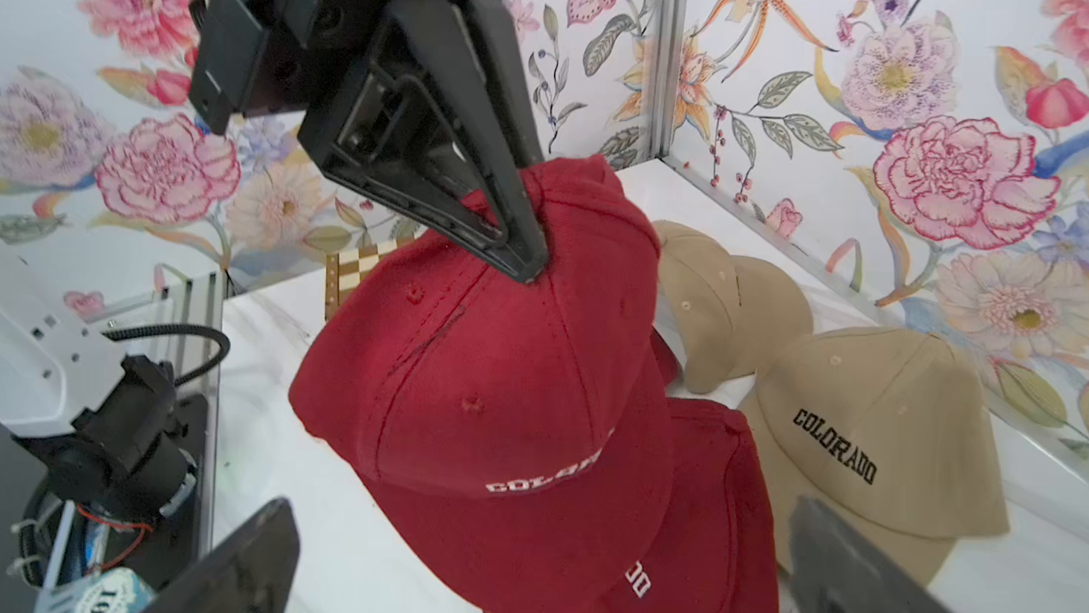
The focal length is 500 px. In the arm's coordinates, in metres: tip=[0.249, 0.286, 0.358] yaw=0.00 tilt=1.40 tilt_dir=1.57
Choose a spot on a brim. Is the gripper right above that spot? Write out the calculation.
Brim: at (530, 554)
Spot straight below the gripper: below the picture
Offset right in the picture ≈ -0.011 m
Offset up in the picture ≈ 0.058 m
Picture right, in the arm's axes = (cos(yaw), sin(yaw)) = (cos(0.00), sin(0.00)) = (1.000, 0.000)
Picture up, in the arm's axes = (-sin(yaw), cos(yaw)) = (0.000, 1.000)
Move = offset right × picture right + offset up × picture up = -0.011 × (1.000, 0.000) + 0.058 × (0.000, 1.000) = (-0.011, 0.058) m
Goal = tip + move = (0.249, 0.286) + (-0.011, 0.058) = (0.238, 0.344) m
Length of the move = √((-0.011)² + 0.058²) = 0.059 m
Lined up (within 0.02 m)? 0.059 ≥ 0.02, so no
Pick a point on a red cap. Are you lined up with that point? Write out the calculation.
Red cap: at (480, 387)
Spot straight below the gripper: below the picture
Offset right in the picture ≈ -0.022 m
Offset up in the picture ≈ 0.059 m
Picture right, in the arm's axes = (cos(yaw), sin(yaw)) = (cos(0.00), sin(0.00)) = (1.000, 0.000)
Picture up, in the arm's axes = (-sin(yaw), cos(yaw)) = (0.000, 1.000)
Move = offset right × picture right + offset up × picture up = -0.022 × (1.000, 0.000) + 0.059 × (0.000, 1.000) = (-0.022, 0.059) m
Goal = tip + move = (0.249, 0.286) + (-0.022, 0.059) = (0.227, 0.345) m
Length of the move = √((-0.022)² + 0.059²) = 0.063 m
Lined up (within 0.02 m)? 0.063 ≥ 0.02, so no
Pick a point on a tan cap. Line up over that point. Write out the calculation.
Tan cap: at (862, 406)
Spot straight below the gripper: below the picture
Offset right in the picture ≈ 0.248 m
Offset up in the picture ≈ 0.207 m
Picture right, in the arm's axes = (cos(yaw), sin(yaw)) = (cos(0.00), sin(0.00)) = (1.000, 0.000)
Picture up, in the arm's axes = (-sin(yaw), cos(yaw)) = (0.000, 1.000)
Move = offset right × picture right + offset up × picture up = 0.248 × (1.000, 0.000) + 0.207 × (0.000, 1.000) = (0.248, 0.207) m
Goal = tip + move = (0.249, 0.286) + (0.248, 0.207) = (0.497, 0.493) m
Length of the move = √(0.248² + 0.207²) = 0.323 m
Lined up already (within 0.02 m)? 0.323 ≥ 0.02, so no
